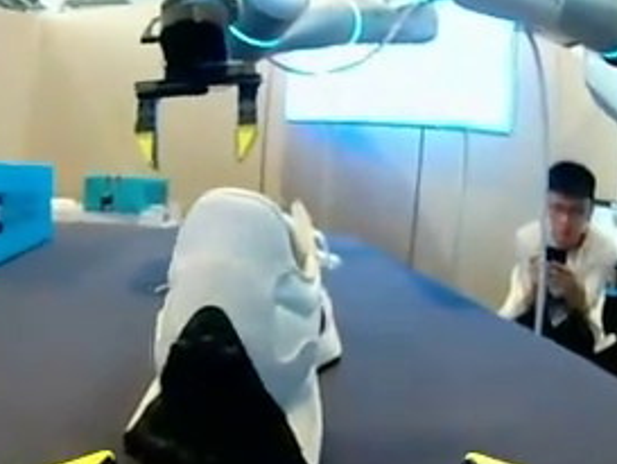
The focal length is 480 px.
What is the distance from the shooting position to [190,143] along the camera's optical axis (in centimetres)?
248.6

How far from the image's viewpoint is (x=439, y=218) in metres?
2.300

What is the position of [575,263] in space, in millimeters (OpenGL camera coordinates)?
(1032, -100, -1644)

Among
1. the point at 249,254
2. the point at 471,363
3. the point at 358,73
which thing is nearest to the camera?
the point at 249,254

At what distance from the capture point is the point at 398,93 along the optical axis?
1.999 m

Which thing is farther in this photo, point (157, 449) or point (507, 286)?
point (507, 286)

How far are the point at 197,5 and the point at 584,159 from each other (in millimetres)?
2756

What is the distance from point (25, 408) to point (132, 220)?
6.240ft

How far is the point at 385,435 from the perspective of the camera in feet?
0.797

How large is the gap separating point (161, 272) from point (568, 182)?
1401 millimetres

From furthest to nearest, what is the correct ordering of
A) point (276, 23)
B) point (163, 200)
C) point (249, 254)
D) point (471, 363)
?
point (163, 200), point (276, 23), point (471, 363), point (249, 254)

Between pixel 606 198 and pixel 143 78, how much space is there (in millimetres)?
2865

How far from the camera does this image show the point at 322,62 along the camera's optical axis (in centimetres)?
213.6

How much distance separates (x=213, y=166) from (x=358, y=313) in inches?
82.94

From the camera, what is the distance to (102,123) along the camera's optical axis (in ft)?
8.230

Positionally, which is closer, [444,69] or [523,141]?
[444,69]

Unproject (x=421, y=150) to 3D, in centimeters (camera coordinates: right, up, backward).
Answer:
(55.4, 40.6, -229.1)

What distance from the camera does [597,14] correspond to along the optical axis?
0.499 metres

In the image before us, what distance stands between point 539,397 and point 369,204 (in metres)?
2.097

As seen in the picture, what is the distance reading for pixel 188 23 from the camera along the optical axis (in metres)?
0.426

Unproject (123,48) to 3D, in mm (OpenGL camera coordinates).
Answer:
(-1041, 1070, -2456)

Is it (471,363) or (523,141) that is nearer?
(471,363)

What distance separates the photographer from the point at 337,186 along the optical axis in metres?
2.409
